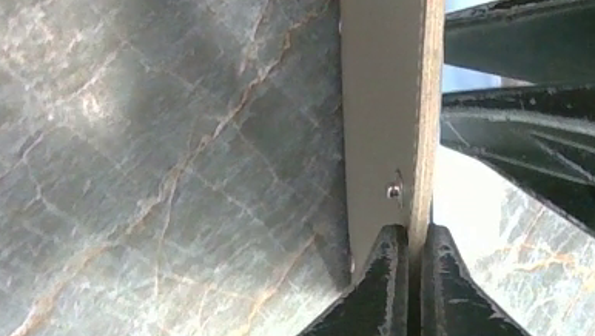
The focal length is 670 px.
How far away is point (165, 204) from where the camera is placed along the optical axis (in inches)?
6.94

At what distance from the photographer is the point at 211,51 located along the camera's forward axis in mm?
176

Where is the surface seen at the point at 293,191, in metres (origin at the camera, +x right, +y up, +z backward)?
(0.000, -0.007, -0.199)

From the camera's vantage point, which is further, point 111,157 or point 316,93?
point 316,93

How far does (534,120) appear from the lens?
6.45 inches

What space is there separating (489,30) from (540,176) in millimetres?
47

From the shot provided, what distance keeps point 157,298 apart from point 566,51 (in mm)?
131

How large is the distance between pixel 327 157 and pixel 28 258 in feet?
0.276

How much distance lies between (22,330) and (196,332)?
44mm

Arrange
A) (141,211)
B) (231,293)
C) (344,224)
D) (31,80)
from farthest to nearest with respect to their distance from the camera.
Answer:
1. (344,224)
2. (231,293)
3. (141,211)
4. (31,80)

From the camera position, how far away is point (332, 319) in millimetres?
94

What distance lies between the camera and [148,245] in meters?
0.176

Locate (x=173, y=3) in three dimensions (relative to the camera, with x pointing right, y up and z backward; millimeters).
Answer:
(-29, 40, -168)

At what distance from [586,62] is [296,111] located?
0.087 metres

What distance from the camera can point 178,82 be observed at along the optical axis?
0.172 metres

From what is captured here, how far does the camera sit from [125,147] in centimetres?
16.7

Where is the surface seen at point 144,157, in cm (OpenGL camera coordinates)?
(-3.6, 0.3, -17.1)

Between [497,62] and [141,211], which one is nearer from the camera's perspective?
[141,211]

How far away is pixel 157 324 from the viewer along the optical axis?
0.182 metres

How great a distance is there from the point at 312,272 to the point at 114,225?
6.4 cm

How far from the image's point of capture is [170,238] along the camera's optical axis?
0.587ft

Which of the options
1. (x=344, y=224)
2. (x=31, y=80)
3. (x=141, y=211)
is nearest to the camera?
(x=31, y=80)

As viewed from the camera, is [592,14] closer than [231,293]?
Yes
